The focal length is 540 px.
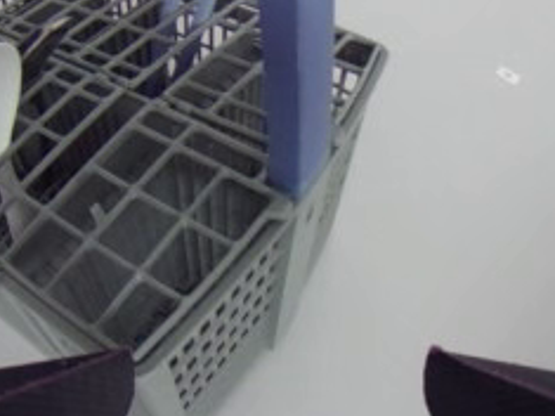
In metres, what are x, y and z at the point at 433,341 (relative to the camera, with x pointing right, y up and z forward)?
(0.077, -0.066, 0.253)

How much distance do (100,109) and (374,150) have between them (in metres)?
0.201

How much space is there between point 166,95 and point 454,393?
12.3 cm

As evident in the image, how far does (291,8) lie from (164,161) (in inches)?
2.49

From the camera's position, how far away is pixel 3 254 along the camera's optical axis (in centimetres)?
13.1

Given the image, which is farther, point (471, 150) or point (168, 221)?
point (471, 150)

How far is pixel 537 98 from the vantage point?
375 mm

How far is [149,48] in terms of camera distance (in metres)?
0.189

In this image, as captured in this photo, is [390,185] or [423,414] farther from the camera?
[390,185]

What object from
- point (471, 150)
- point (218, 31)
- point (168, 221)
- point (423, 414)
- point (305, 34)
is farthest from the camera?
point (471, 150)

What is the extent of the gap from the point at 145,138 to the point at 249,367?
4.89 inches

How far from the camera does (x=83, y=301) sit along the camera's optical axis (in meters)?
0.133

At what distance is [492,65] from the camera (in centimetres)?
39.4

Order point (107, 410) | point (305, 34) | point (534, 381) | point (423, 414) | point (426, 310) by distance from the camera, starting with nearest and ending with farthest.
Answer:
point (534, 381)
point (107, 410)
point (305, 34)
point (423, 414)
point (426, 310)

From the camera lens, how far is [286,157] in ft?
0.453

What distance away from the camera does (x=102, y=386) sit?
0.089m

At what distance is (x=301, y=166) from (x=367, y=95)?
0.185 ft

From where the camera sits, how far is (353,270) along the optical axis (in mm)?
275

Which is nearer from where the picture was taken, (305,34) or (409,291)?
(305,34)

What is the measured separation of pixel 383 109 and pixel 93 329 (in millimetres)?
271

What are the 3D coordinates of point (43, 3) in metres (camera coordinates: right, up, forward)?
(-0.098, 0.087, 0.200)

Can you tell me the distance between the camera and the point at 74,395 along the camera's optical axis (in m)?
0.078

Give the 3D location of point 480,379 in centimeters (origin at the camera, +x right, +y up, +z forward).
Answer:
(3.3, -2.8, 8.1)
